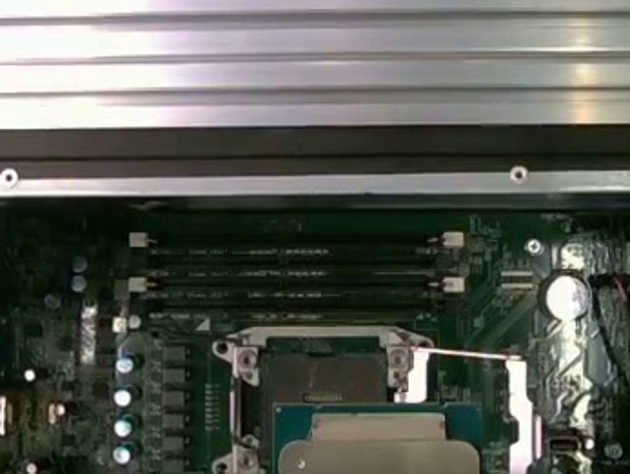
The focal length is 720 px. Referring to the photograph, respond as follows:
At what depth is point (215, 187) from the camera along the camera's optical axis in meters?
0.194

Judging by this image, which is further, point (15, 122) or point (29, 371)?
point (15, 122)

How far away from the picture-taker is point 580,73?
14.10 inches

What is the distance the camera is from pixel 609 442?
1.076 ft

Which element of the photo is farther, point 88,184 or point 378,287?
point 378,287

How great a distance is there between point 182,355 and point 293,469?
0.621 ft

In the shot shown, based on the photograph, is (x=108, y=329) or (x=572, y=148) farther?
(x=108, y=329)

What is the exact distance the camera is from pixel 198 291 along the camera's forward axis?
340mm

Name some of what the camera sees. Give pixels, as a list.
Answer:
- thin wire locking lever (467,355)

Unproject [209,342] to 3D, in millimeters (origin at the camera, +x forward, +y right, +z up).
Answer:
(339, -49, -49)

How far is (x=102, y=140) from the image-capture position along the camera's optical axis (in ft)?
0.639

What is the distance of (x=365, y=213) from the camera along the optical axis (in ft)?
1.114

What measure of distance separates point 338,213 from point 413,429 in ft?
0.629

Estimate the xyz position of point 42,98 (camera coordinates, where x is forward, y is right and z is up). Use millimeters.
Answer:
(370, -139, 71)

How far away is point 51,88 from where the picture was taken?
37.0 cm

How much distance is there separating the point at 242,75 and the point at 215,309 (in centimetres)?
12.0

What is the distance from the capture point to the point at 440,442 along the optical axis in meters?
0.152

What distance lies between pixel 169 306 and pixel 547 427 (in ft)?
0.605
